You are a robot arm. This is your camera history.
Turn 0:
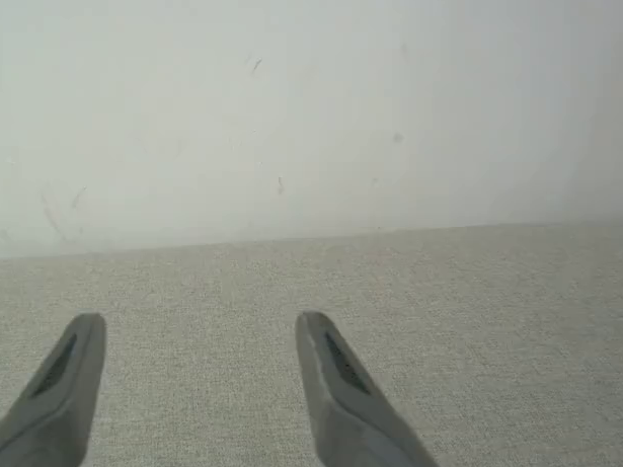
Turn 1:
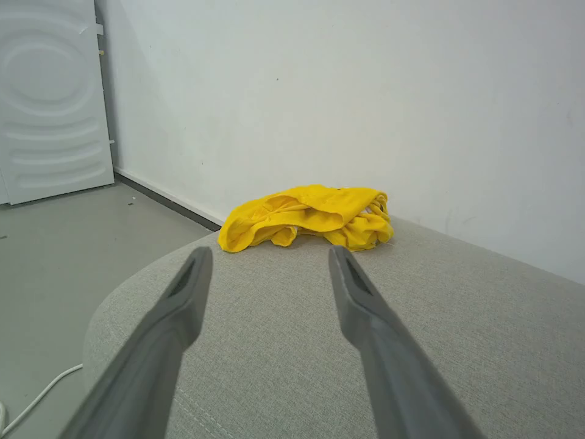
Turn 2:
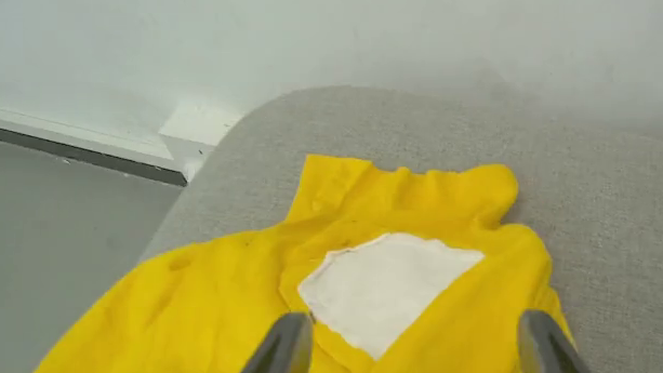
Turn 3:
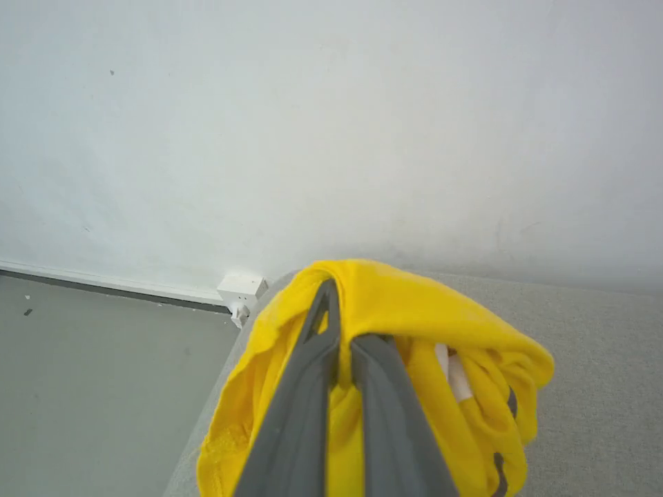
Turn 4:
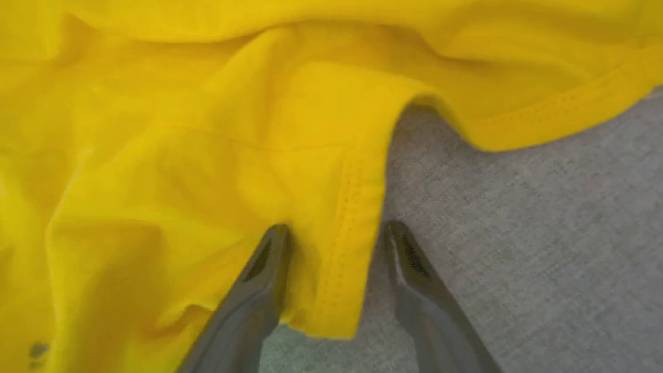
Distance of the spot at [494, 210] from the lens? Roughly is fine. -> About 90 mm
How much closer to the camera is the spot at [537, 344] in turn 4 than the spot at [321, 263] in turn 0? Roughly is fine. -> 325 mm
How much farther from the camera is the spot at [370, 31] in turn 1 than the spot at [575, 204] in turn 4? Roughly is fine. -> 560 mm
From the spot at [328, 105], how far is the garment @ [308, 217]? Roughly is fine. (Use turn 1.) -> About 442 mm
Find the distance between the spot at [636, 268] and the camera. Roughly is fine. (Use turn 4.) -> About 81 mm
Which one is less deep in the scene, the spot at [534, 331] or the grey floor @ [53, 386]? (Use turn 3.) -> The spot at [534, 331]
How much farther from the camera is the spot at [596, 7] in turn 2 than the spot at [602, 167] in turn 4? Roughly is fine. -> 278 mm
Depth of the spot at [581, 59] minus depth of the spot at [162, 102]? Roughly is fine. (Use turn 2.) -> About -343 mm
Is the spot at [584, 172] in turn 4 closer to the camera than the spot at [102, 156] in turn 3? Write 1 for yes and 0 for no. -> 1
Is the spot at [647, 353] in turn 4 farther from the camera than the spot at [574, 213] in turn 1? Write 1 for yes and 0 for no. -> 0
